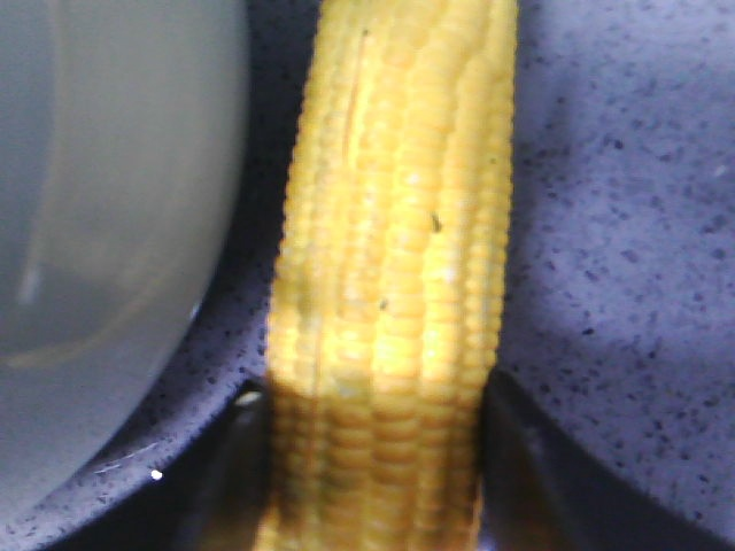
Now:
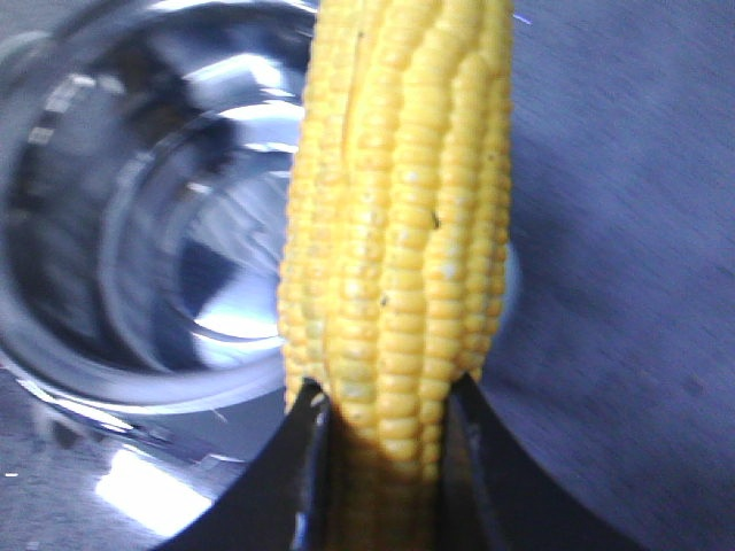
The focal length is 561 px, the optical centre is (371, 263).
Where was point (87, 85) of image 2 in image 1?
out of view
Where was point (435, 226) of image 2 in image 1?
moved
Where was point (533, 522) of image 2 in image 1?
on the gripper
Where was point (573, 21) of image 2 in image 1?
out of view
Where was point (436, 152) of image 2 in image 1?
moved
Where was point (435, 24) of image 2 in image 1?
moved
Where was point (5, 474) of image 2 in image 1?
out of view
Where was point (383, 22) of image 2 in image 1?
moved
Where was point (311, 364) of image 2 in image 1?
moved
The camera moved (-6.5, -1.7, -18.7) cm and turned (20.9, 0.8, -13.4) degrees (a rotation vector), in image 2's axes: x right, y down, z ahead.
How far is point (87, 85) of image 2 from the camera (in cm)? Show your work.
In image 1: out of view, so can't triangulate
Estimated depth ≈ 31.2 cm
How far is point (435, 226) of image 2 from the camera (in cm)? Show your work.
In image 1: it moved, so can't triangulate
Estimated depth ≈ 9.6 cm
